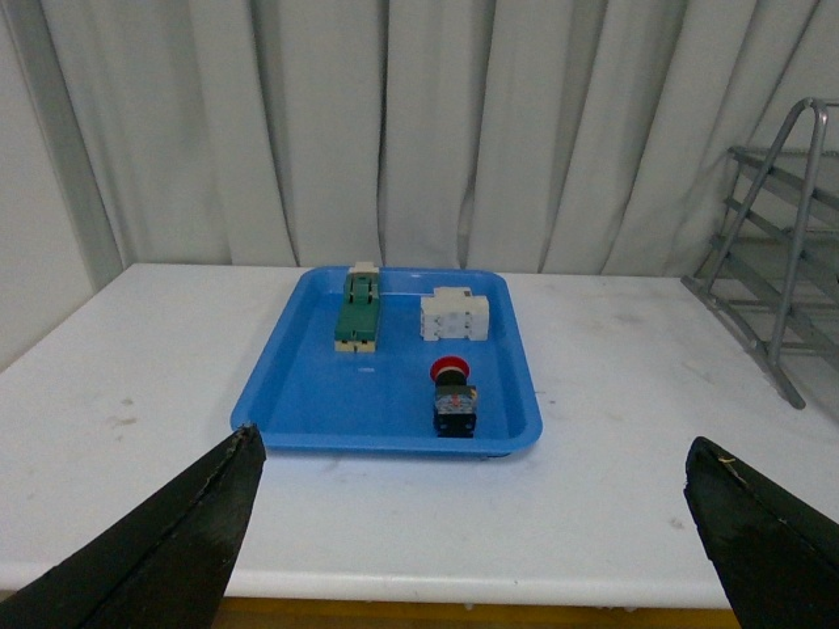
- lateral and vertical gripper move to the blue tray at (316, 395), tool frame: left 109 mm, then down 250 mm
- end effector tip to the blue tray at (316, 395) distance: 430 mm
